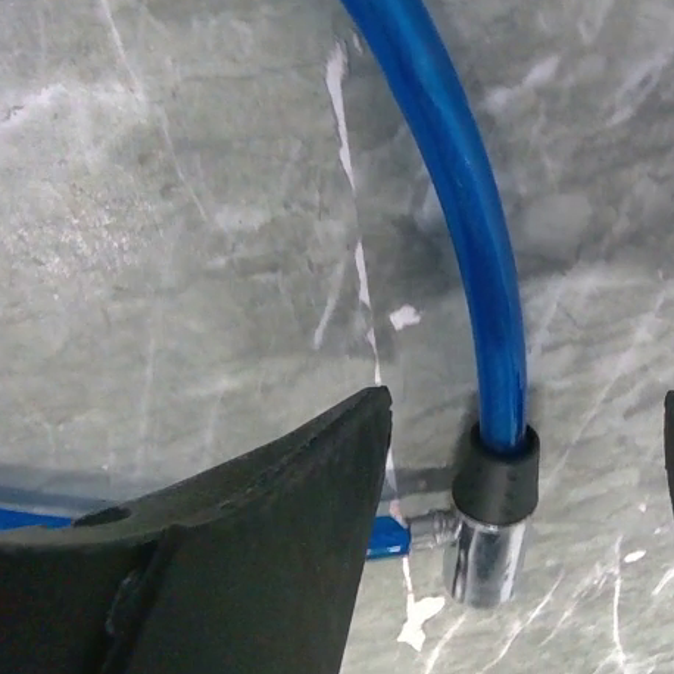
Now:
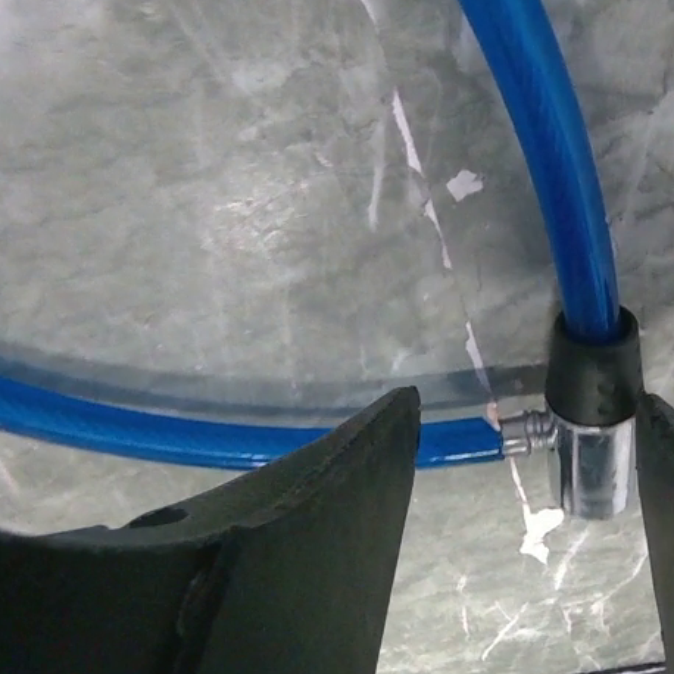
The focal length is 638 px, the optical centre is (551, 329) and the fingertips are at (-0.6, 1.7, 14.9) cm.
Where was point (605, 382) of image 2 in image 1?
[511, 489]
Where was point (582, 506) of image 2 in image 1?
[472, 595]
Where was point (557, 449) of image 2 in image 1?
[457, 544]
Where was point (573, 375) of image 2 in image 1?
[482, 478]
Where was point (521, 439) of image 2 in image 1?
[428, 535]
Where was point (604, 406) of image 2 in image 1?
[506, 507]
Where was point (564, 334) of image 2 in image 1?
[475, 442]
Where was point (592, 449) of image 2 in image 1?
[490, 544]
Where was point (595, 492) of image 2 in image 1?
[487, 582]
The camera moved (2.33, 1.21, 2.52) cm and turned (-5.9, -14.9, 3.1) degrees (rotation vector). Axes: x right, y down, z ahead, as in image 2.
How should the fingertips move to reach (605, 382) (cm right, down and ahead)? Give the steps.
Same point in image 1: (511, 489)
Lens distortion: small
With the camera's turn undone = (511, 489) rotated by (5.9, 14.9, -3.1) degrees = (685, 420)
Disparity in x = 685 - 605 = 80 px
Pixels from centre = 685 - 551 = 134 px
Depth = (focal length * move right - pixels from centre * move ahead) / disparity = (638 * 2.33 - 134 * 2.52) / 80 = (1486.54 - 337.68) / 80 = 1148.86 / 80 = 14.4 cm
Right of the camera = (x - centre x) * depth / focal length = (605 - 551) * 14.4 / 638 = 1.2 cm
Down from the camera = (y - centre y) * depth / focal length = (382 - 329) * 14.4 / 638 = 1.2 cm
Offset = (right, down, depth) - fingertips = (1.2, 1.2, 14.4) - (-0.6, 1.7, 14.9) = (1.8, -0.5, -0.5) cm
Between the fingers? yes
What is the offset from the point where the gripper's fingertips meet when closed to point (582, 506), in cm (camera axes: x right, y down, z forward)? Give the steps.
Same point in image 1: (472, 595)
Lens distortion: small
With the camera's turn undone = (472, 595) rotated by (5.9, 14.9, -3.1) degrees = (651, 521)
Disparity in x = 651 - 582 = 69 px
Pixels from centre = 651 - 551 = 100 px
Depth = (focal length * move right - pixels from centre * move ahead) / disparity = (638 * 2.33 - 100 * 2.52) / 69 = (1486.54 - 252) / 69 = 1234.54 / 69 = 17.9 cm
Right of the camera = (x - centre x) * depth / focal length = (582 - 551) * 17.9 / 638 = 0.9 cm
Down from the camera = (y - centre y) * depth / focal length = (506 - 329) * 17.9 / 638 = 5.0 cm
Offset = (right, down, depth) - fingertips = (0.9, 5.0, 17.9) - (-0.6, 1.7, 14.9) = (1.5, 3.3, 3.0) cm
Between the fingers? no
